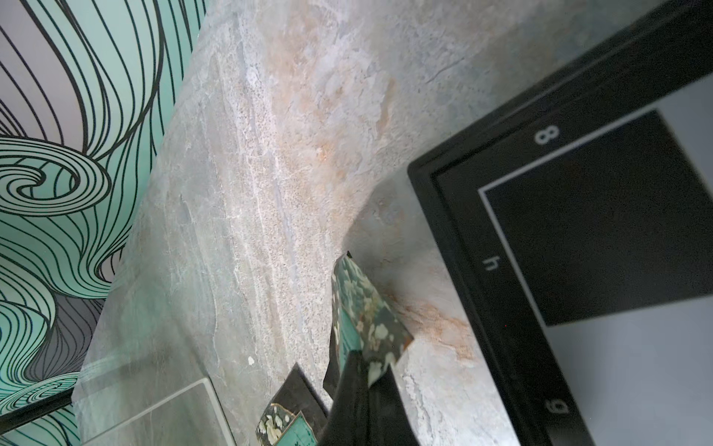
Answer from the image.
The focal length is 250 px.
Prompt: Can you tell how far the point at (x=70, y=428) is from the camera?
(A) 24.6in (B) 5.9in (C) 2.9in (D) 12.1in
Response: A

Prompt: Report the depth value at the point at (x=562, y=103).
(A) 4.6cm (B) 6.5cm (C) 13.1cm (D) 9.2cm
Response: B

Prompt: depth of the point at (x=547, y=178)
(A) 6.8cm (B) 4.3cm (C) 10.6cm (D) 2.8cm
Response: A

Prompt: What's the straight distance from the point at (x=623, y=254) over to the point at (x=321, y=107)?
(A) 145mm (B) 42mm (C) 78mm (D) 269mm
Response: A

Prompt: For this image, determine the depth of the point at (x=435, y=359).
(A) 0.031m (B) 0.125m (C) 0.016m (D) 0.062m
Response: B

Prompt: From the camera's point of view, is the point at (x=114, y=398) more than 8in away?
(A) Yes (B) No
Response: A

